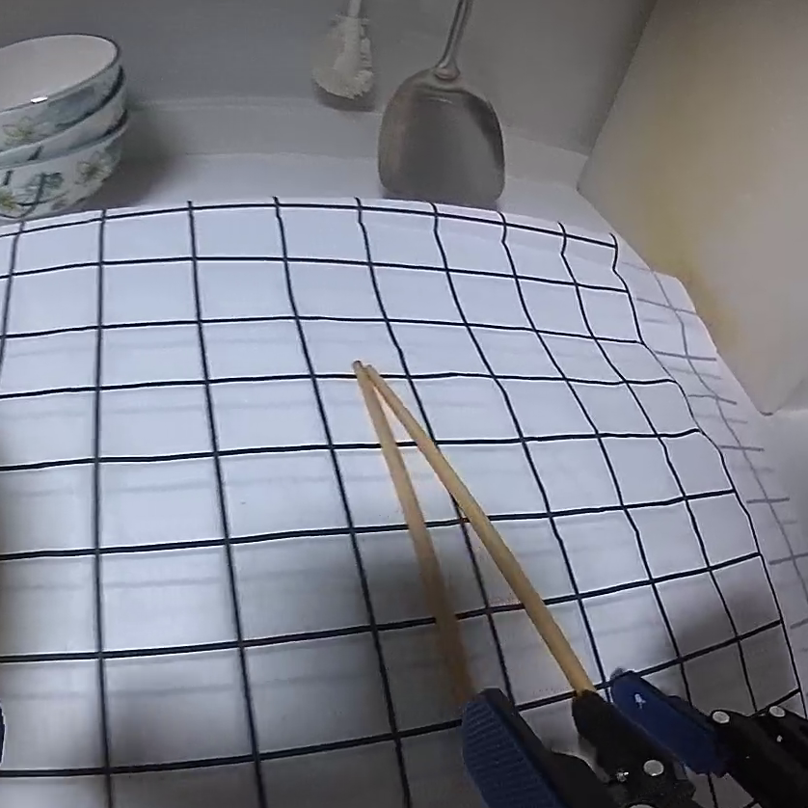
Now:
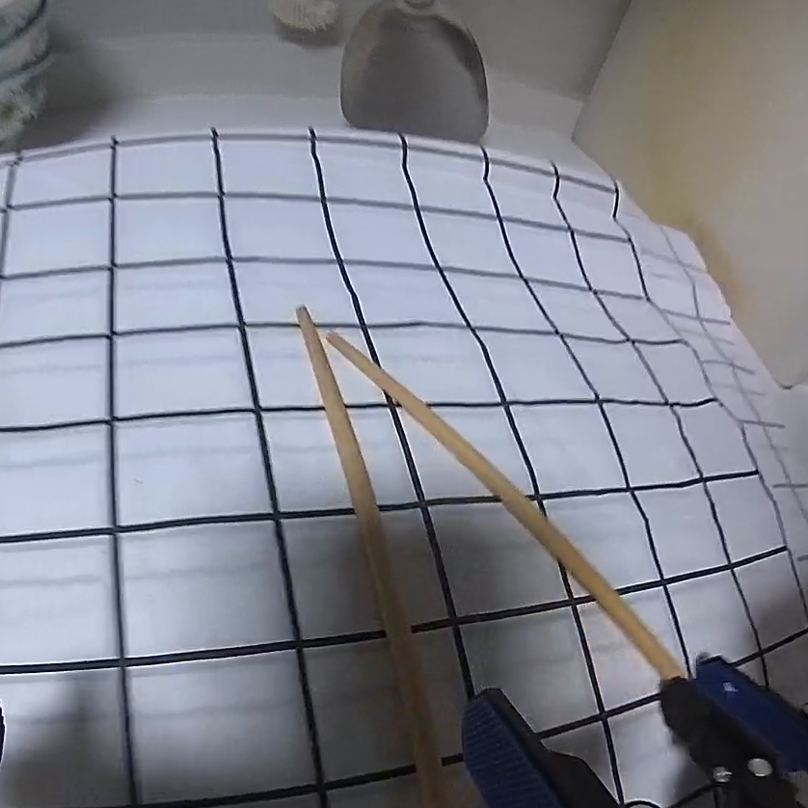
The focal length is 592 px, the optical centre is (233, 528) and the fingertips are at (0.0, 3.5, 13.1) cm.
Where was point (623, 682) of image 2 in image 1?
[620, 659]
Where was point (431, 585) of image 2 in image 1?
[470, 583]
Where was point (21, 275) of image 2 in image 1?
[120, 325]
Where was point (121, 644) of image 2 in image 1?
[239, 630]
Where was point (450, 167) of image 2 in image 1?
[474, 231]
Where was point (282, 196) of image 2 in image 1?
[336, 261]
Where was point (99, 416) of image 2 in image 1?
[205, 450]
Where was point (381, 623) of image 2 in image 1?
[432, 612]
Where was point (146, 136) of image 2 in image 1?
[217, 202]
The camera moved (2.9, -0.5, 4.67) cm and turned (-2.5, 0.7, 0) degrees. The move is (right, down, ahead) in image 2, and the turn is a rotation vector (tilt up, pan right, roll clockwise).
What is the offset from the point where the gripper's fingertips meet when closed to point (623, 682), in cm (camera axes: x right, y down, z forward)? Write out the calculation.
In image 1: (620, 659)
Lens distortion: large, but it mostly cancels out here
Without the rotation = (620, 659) rotated by (2.5, -0.7, 0) degrees = (607, 631)
Parallax in y = 631 - 682 = -51 px
Pixels from centre = 631 - 528 = 103 px
Depth = (focal length * move down - pixels from centre * move ahead) / parallax = (592 * (-0.5) - 103 * 4.67) / (-51) = (-296 - 481.01) / (-51) = -777.01 / (-51) = 15.2 cm
Right of the camera ≈ 12.2 cm
Down from the camera ≈ 4.8 cm
Offset = (right, down, depth) - fingertips = (12.2, 4.8, 15.2) - (0.0, 3.5, 13.1) = (12.2, 1.3, 2.1) cm
Between the fingers? no
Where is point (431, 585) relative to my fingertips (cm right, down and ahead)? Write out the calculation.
In image 1: (470, 583)
Lens distortion: too large to triangulate
Depth ≈ 16.6 cm
Right of the camera ≈ 5.8 cm
Down from the camera ≈ 1.7 cm
Offset = (right, down, depth) - fingertips = (5.8, 1.7, 16.6) - (0.0, 3.5, 13.1) = (5.8, -1.8, 3.5) cm
Between the fingers? no
